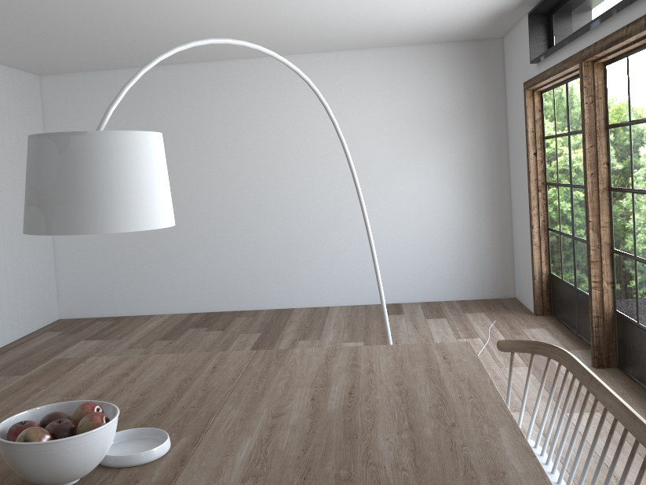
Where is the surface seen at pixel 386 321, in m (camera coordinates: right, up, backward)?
(0.29, -0.35, -3.14)

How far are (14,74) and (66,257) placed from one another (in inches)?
84.3

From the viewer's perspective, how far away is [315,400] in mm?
2388

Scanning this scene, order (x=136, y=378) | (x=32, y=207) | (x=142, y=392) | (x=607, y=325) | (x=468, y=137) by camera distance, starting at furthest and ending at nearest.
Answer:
(x=468, y=137)
(x=607, y=325)
(x=136, y=378)
(x=142, y=392)
(x=32, y=207)

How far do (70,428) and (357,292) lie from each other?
614 cm

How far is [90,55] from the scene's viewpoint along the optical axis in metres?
6.86

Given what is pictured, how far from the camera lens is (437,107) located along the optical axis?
759 cm

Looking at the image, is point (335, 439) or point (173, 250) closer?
point (335, 439)

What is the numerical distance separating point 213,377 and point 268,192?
17.1 feet

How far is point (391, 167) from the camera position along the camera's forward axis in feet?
25.2

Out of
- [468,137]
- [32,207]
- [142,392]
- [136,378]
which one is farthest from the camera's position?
[468,137]

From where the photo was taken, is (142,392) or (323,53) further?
(323,53)

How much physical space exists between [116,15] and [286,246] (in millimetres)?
3360

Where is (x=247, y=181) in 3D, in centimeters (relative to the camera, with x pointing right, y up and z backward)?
(-86, 69, -781)

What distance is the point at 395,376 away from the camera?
260 centimetres

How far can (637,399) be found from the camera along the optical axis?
437cm

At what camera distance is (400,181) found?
25.3 ft

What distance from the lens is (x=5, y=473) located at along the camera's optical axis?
1928mm

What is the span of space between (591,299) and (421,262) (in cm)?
288

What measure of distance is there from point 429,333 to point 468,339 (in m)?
0.42

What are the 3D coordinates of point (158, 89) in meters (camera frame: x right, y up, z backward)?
(-1.87, 1.74, -7.77)

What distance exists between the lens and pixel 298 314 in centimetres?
755

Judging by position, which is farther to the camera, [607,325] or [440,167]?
[440,167]
